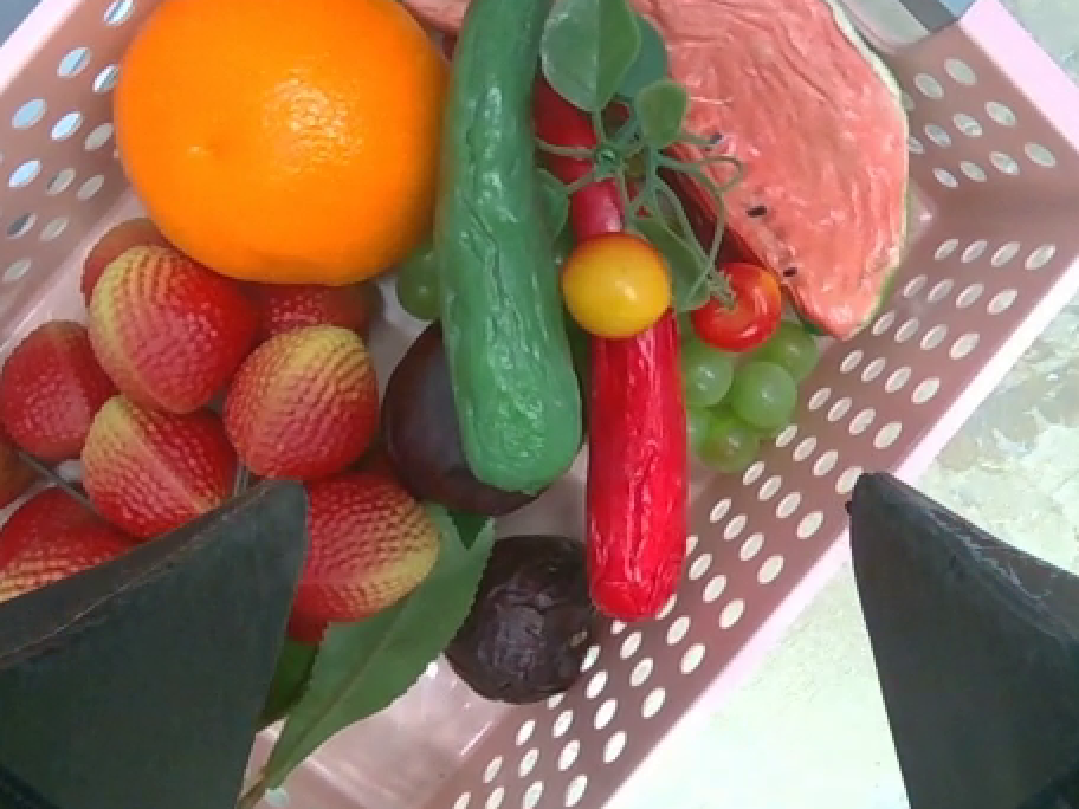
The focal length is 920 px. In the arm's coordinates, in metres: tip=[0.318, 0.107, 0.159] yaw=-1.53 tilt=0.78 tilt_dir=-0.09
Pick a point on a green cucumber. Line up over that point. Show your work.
Green cucumber: pixel (502, 216)
Where the gripper would land: (557, 446)
Gap right in the image ≈ -0.011 m
Gap up in the image ≈ 0.048 m
Image right, in the arm's axes = (cos(yaw), sin(yaw)) = (cos(-1.53), sin(-1.53)) = (0.041, -0.999)
Image up, in the arm's axes = (-sin(yaw), cos(yaw)) = (0.999, 0.041)
Move = gap right * image right + gap up * image up = -0.011 * (0.041, -0.999) + 0.048 * (0.999, 0.041) = (0.048, 0.013) m
Target = tip + move = (0.318, 0.107) + (0.048, 0.013) = (0.366, 0.120) m
Distance to move = sqrt(0.048^2 + 0.013^2) = 0.050 m
Lined up to begin with (within 0.02 m)? 0.050 >= 0.02, so no
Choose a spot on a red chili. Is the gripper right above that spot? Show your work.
Red chili: pixel (635, 452)
Where the gripper would land: (557, 446)
Gap right in the image ≈ 0.020 m
Gap up in the image ≈ -0.006 m
Image right, in the arm's axes = (cos(yaw), sin(yaw)) = (cos(-1.53), sin(-1.53)) = (0.041, -0.999)
Image up, in the arm's axes = (-sin(yaw), cos(yaw)) = (0.999, 0.041)
Move = gap right * image right + gap up * image up = 0.020 * (0.041, -0.999) + (-0.006) * (0.999, 0.041) = (-0.005, -0.020) m
Target = tip + move = (0.318, 0.107) + (-0.005, -0.020) = (0.313, 0.087) m
Distance to move = sqrt((-0.005)^2 + (-0.020)^2) = 0.021 m
Lined up (within 0.02 m)? 0.021 >= 0.02, so no
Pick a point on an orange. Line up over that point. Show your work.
Orange: pixel (280, 121)
Where the gripper would land: (557, 446)
Gap right in the image ≈ -0.056 m
Gap up in the image ≈ 0.067 m
Image right, in the arm's axes = (cos(yaw), sin(yaw)) = (cos(-1.53), sin(-1.53)) = (0.041, -0.999)
Image up, in the arm's axes = (-sin(yaw), cos(yaw)) = (0.999, 0.041)
Move = gap right * image right + gap up * image up = -0.056 * (0.041, -0.999) + 0.067 * (0.999, 0.041) = (0.065, 0.059) m
Target = tip + move = (0.318, 0.107) + (0.065, 0.059) = (0.383, 0.166) m
Distance to move = sqrt(0.065^2 + 0.059^2) = 0.088 m
Lined up to begin with (within 0.02 m)? 0.088 >= 0.02, so no
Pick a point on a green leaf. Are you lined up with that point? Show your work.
Green leaf: pixel (391, 642)
Where the gripper would land: (557, 446)
Gap right in the image ≈ -0.039 m
Gap up in the image ≈ -0.052 m
Image right, in the arm's axes = (cos(yaw), sin(yaw)) = (cos(-1.53), sin(-1.53)) = (0.041, -0.999)
Image up, in the arm's axes = (-sin(yaw), cos(yaw)) = (0.999, 0.041)
Move = gap right * image right + gap up * image up = -0.039 * (0.041, -0.999) + (-0.052) * (0.999, 0.041) = (-0.054, 0.037) m
Target = tip + move = (0.318, 0.107) + (-0.054, 0.037) = (0.264, 0.144) m
Distance to move = sqrt((-0.054)^2 + 0.037^2) = 0.065 m
Lined up (within 0.02 m)? 0.065 >= 0.02, so no
